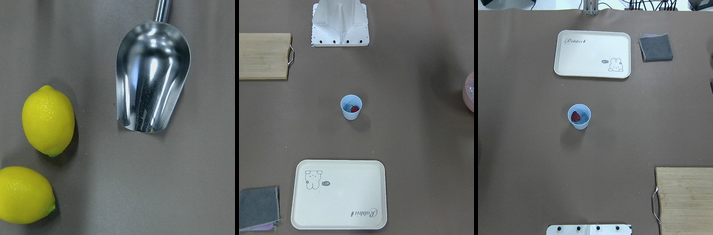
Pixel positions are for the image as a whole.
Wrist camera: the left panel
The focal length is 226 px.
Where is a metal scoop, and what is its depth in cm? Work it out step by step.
Pixel: (152, 82)
Endpoints: (153, 20), (153, 132)
Size in pixels = 132 - 20 = 112 px
Actual size: about 14.7 cm
Depth = focal length * actual size / size in pixels = 226 * 14.7 / 112 = 29.7 cm
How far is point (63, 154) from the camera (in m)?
0.33
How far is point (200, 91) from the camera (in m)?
0.33
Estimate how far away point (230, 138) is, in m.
0.33
